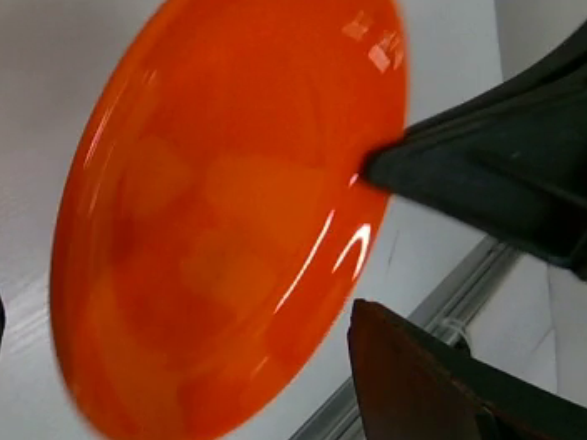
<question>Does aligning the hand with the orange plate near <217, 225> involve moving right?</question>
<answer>yes</answer>
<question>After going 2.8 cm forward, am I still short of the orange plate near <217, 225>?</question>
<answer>yes</answer>
